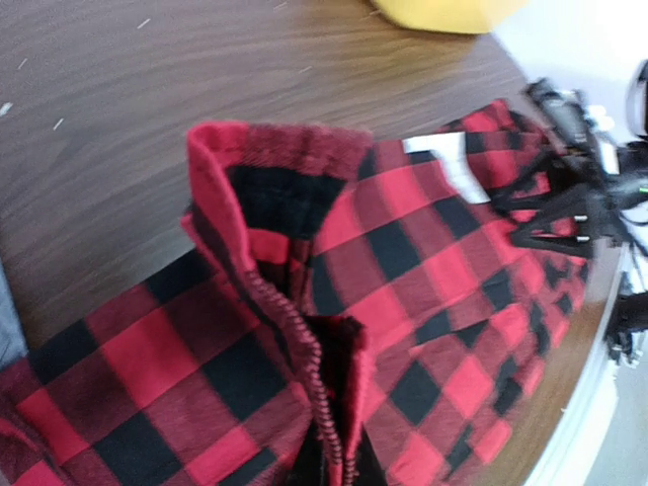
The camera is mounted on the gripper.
<question>Of the spot at (133,119) and the spot at (313,43), which sits deeper in the scene? Answer in JSON.</question>
<answer>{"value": "spot at (313,43)"}</answer>
<question>Find the distance between the spot at (391,171) and the camera. I need it in millimeters. Answer in JSON.</question>
<answer>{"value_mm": 263}</answer>
<question>Camera-to-spot at (198,92) range? I need it in millimeters. Answer in JSON.</question>
<answer>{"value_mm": 226}</answer>
<question>Check: the spot at (235,367) nearer than 330 millimetres to camera? Answer in JSON.</question>
<answer>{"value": true}</answer>
<question>how far away is the spot at (573,184) from the camera in this shot
I need it in millimeters. Answer in JSON.</question>
<answer>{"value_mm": 237}</answer>
<question>I want to know how far the spot at (235,367) is from the spot at (123,14). I need it in millimeters. Answer in JSON.</question>
<answer>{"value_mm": 309}</answer>
